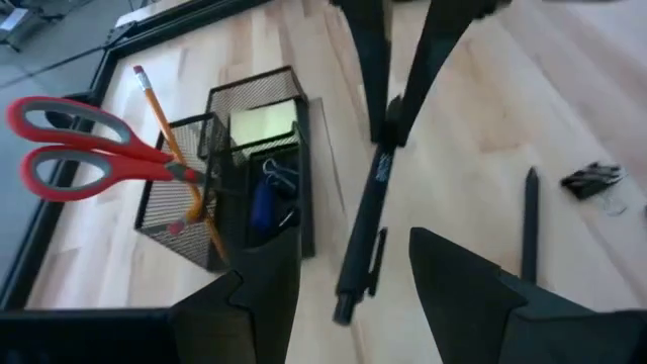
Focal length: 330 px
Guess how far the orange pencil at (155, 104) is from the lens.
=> Close to 0.273 m.
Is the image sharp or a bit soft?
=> A bit soft and blurry
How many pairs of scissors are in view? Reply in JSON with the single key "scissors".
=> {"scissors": 1}
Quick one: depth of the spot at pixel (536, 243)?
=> Around 0.242 m.
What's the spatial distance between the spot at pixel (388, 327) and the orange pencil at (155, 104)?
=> Roughly 0.258 m.
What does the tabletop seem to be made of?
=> The tabletop seems to be made of light-coloured wood.
